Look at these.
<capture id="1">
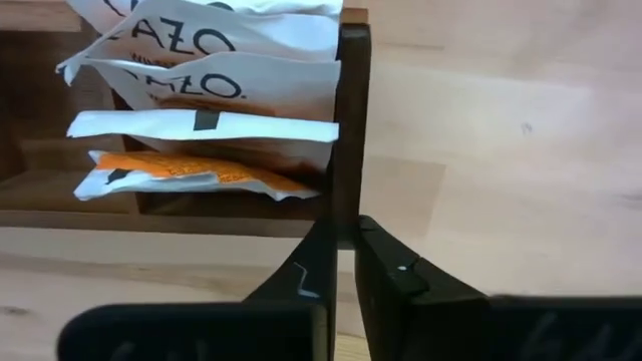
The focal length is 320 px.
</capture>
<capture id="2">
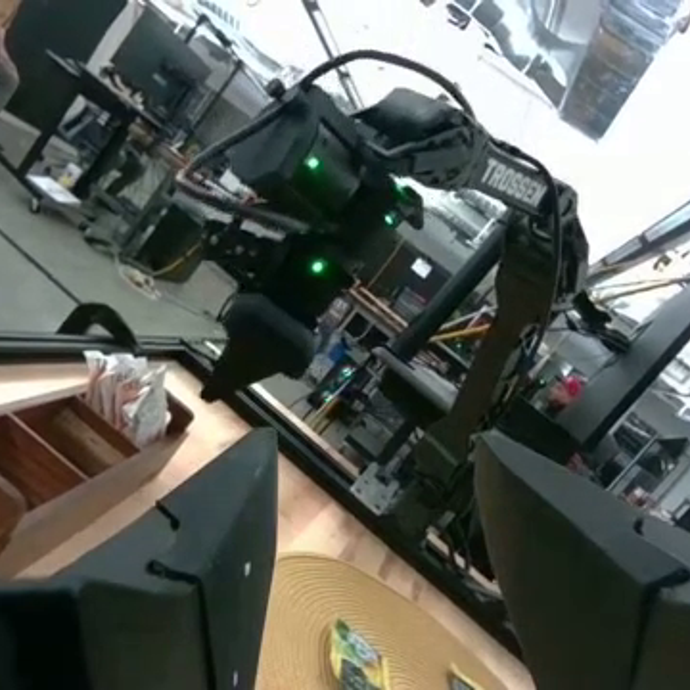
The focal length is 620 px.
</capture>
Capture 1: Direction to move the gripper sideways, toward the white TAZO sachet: left.
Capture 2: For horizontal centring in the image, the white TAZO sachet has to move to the right.
